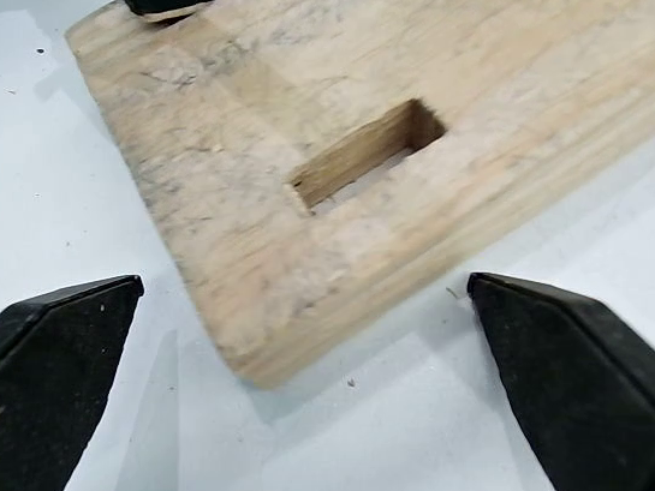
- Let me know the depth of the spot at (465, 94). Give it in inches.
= 3.5
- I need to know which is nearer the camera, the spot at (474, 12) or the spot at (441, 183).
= spot at (441, 183)
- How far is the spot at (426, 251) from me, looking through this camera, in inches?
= 3.1
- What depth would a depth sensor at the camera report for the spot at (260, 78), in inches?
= 4.0
